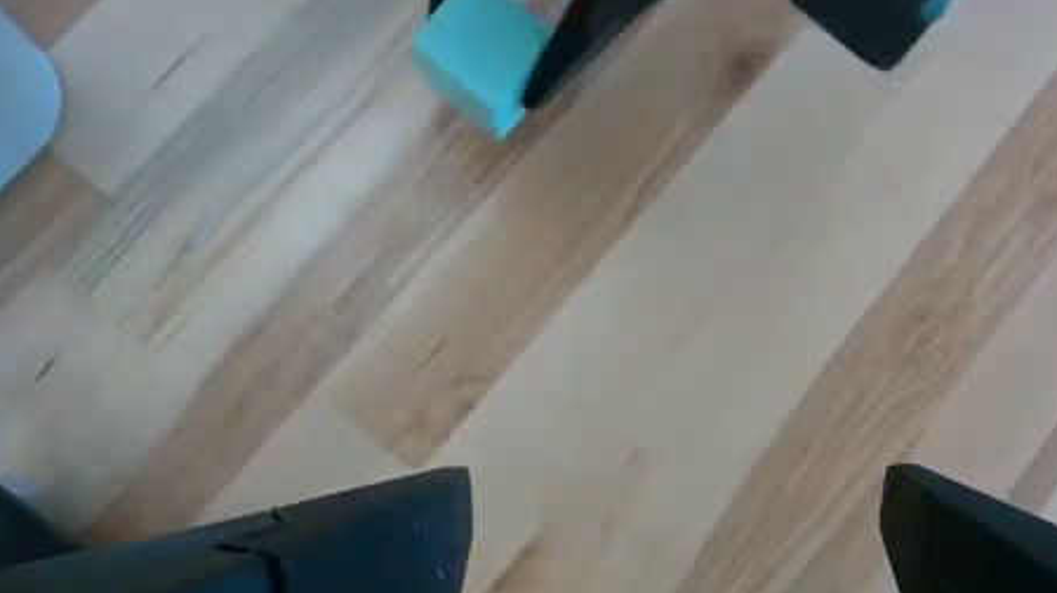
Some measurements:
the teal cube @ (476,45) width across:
0.031 meters
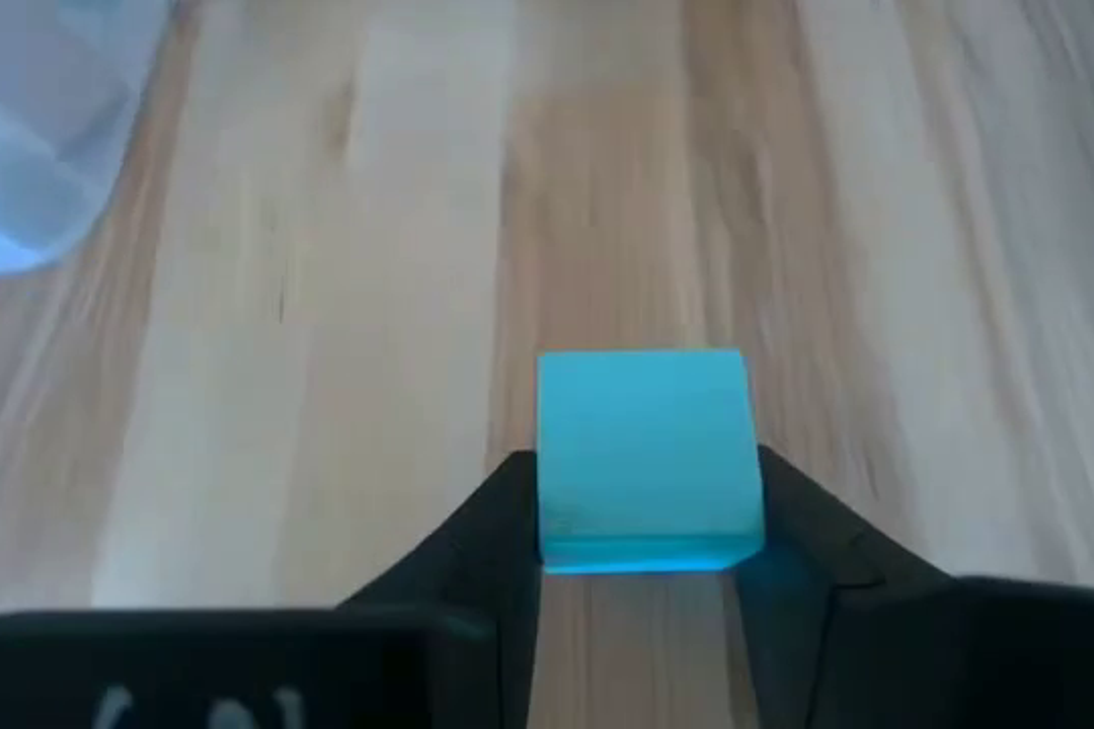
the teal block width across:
0.030 meters
